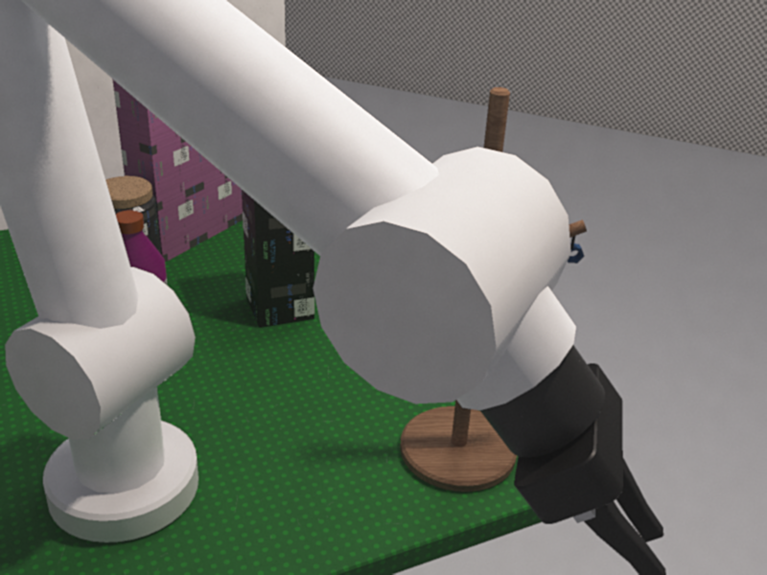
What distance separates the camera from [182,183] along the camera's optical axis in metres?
1.183

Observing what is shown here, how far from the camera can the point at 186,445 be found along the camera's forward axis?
32.99 inches

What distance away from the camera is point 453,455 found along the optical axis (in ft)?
2.861

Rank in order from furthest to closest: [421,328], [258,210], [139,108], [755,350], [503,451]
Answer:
[755,350]
[139,108]
[258,210]
[503,451]
[421,328]

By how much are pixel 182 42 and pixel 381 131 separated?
0.124 metres

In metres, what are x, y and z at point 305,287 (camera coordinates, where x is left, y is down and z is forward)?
(0.097, 0.001, 1.069)

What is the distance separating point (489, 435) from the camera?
2.955 feet

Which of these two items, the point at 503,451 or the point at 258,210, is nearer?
the point at 503,451

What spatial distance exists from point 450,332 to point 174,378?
620mm

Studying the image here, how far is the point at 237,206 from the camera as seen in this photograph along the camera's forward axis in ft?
4.268

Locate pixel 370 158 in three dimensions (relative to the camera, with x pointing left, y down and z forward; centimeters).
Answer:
(0.7, -7.0, 46.6)

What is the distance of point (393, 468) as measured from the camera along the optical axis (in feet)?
2.864

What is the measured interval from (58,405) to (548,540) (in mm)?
1518

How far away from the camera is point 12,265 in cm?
117.9

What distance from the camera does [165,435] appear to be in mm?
848

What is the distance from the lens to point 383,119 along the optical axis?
429.4cm

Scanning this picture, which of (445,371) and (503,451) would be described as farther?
(503,451)

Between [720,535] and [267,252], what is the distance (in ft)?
4.942

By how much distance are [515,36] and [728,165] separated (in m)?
1.204

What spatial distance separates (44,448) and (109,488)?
14.0 cm

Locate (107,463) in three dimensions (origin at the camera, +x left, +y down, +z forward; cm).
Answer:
(24.4, 15.6, 76.1)

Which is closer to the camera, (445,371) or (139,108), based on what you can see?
(445,371)

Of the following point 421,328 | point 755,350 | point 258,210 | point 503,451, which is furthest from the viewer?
point 755,350
